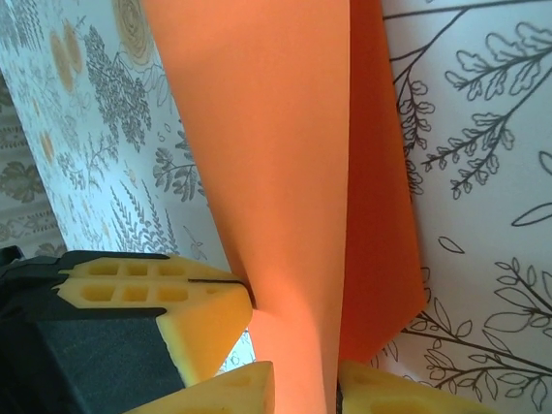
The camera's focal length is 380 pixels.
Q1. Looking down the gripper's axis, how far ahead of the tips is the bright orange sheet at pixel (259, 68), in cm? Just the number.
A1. 3.0

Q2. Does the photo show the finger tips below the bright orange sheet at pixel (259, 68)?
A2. yes

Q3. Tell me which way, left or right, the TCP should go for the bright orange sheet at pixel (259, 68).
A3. left

